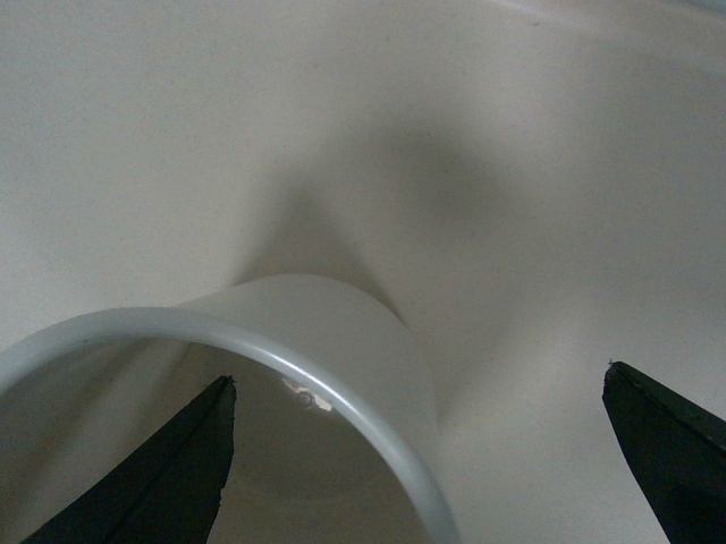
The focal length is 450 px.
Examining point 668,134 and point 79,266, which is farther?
point 79,266

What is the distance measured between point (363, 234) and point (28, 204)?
0.412 ft

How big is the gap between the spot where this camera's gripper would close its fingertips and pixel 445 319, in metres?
0.056

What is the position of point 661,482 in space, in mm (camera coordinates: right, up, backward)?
(55, -38, -83)

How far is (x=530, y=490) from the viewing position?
6.16 inches

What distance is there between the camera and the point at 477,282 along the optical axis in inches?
5.92

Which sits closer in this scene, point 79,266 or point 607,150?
point 607,150

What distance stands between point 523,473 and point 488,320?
5.6cm

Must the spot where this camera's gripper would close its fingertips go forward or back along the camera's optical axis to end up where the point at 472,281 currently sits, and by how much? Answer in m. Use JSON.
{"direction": "forward", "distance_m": 0.050}

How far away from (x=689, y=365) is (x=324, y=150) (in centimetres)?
14.1

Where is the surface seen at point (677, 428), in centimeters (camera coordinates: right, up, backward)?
(5.5, -2.6, -7.8)

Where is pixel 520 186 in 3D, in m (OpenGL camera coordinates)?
(0.051, 0.029, -0.146)

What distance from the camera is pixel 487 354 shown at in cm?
15.3

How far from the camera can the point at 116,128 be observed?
0.159 meters

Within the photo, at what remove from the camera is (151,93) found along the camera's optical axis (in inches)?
6.13

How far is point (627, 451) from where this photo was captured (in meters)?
0.092

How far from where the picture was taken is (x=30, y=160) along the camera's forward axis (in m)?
0.164

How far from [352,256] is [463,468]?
0.276 feet

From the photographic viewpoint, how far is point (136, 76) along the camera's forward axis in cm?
15.6

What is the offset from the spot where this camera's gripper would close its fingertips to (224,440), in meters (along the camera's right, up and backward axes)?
(-0.037, -0.011, 0.008)

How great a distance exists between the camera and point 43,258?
16.8 cm

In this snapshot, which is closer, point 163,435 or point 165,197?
point 163,435

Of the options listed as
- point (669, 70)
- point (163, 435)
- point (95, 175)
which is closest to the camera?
point (163, 435)

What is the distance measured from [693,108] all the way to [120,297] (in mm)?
203

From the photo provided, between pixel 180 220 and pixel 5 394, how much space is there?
89 mm

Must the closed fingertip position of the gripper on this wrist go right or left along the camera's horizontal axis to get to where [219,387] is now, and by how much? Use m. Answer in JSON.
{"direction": "left", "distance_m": 0.037}

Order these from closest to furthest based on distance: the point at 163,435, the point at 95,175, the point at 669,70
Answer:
the point at 163,435 → the point at 669,70 → the point at 95,175
